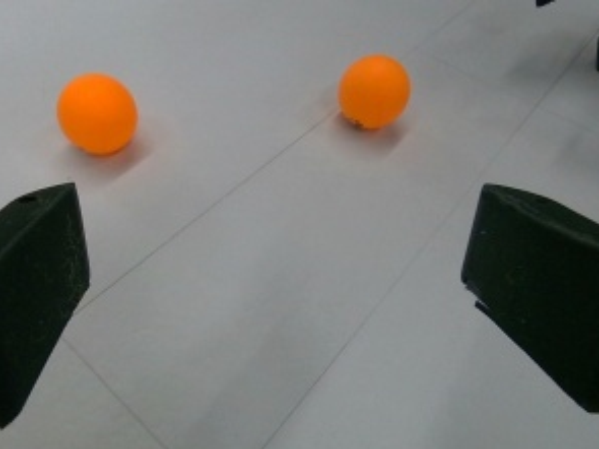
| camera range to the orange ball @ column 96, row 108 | 0.216 meters |
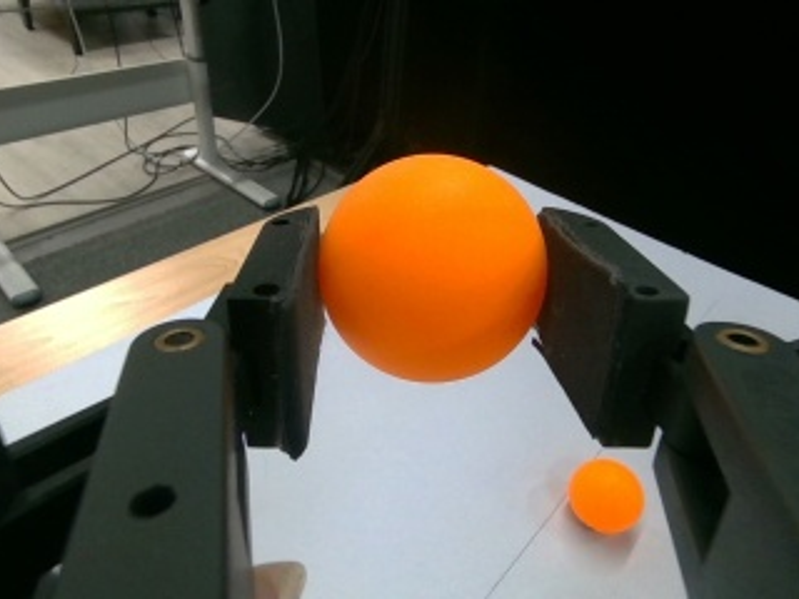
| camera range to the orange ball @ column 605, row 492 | 0.293 meters |
